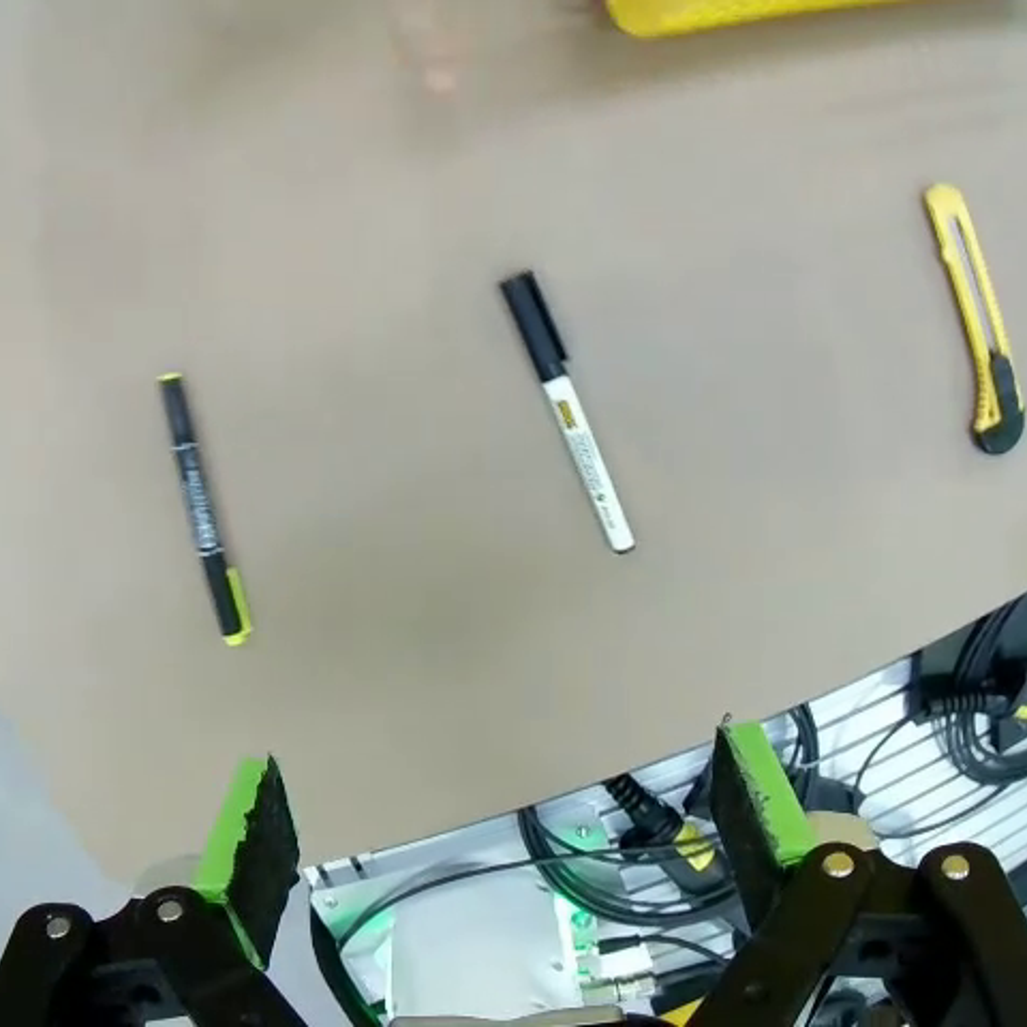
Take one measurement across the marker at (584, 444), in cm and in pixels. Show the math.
Real span: about 13.6 cm
Edges: (514, 276), (629, 550)
Apparent span = sqrt((629 - 514)^2 + (550 - 276)^2) = 297 px
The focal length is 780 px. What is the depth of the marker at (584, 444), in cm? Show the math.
Distance from the camera = focal length * real span / apparent span = 780 * 13.6 / 297 = 35.7 cm
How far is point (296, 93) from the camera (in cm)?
31.4
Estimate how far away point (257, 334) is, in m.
0.340
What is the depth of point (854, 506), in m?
0.355
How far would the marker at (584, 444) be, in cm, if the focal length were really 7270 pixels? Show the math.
Distance from the camera = focal length * real span / apparent span = 7270 * 13.6 / 297 = 332.9 cm
